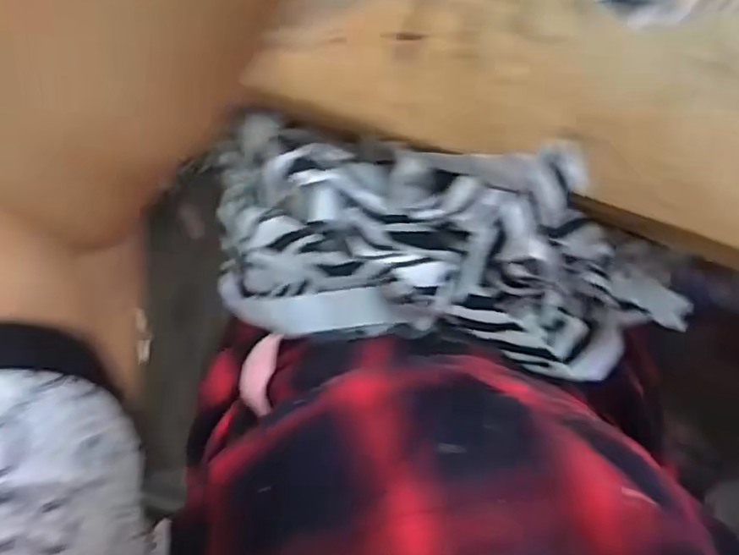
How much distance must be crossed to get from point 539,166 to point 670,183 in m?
0.101

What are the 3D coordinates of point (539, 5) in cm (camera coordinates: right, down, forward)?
(11.1, -17.8, 39.4)

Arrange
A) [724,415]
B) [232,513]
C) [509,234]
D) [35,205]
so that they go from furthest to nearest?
1. [724,415]
2. [509,234]
3. [232,513]
4. [35,205]

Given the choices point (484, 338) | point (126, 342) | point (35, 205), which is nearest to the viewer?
point (35, 205)

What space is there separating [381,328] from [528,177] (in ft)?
0.506

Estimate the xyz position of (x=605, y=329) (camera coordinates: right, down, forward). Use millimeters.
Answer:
(176, 39, 449)

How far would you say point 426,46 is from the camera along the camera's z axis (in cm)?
41.0

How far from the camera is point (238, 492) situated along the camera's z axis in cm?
23.8

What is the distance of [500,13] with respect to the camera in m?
0.400

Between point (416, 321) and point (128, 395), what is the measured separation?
28.1 centimetres

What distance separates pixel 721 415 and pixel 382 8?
69.1 centimetres

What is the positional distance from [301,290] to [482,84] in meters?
0.199

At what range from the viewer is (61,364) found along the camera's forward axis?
18.2 cm

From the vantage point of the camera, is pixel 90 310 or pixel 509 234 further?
pixel 509 234

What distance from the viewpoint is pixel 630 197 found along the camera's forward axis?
1.369 feet

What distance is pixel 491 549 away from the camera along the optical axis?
207 millimetres

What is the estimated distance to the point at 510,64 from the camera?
16.02 inches

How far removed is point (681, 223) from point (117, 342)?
37.3 cm

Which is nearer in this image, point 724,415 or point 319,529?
point 319,529

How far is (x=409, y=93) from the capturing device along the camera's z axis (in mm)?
416

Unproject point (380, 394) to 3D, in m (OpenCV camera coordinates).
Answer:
(0.005, 0.053, 0.271)

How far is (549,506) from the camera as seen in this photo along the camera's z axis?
21.2cm

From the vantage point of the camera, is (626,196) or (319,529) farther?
(626,196)
